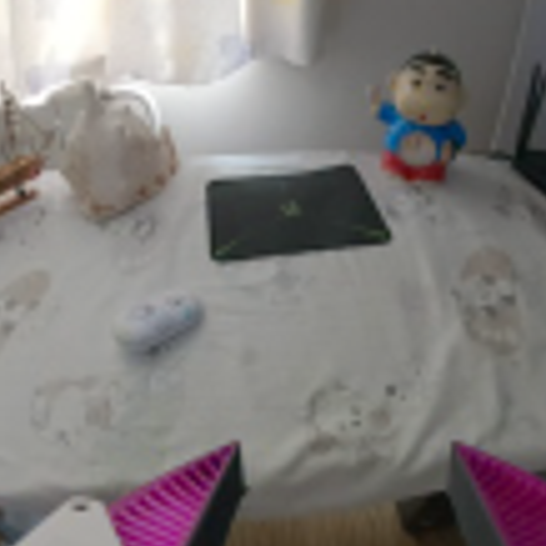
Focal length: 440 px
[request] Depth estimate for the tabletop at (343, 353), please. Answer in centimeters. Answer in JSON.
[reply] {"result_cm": 45.4}
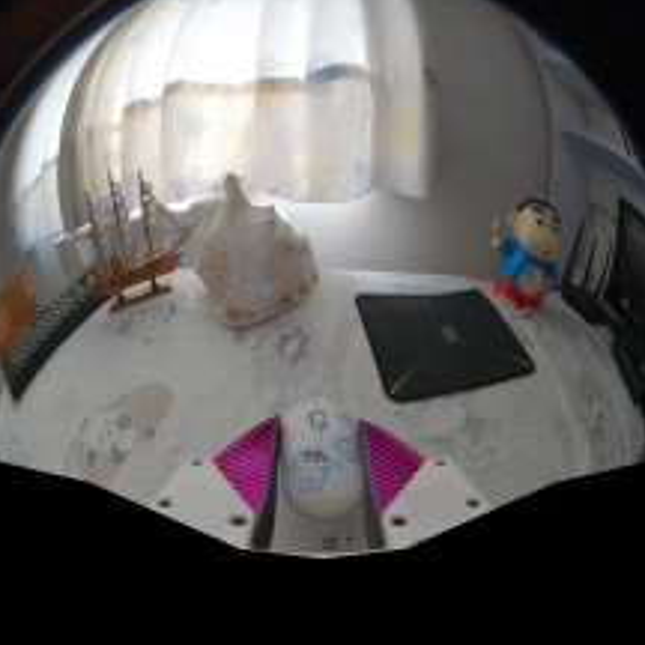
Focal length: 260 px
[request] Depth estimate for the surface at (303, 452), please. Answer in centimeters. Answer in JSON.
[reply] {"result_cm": 12.0}
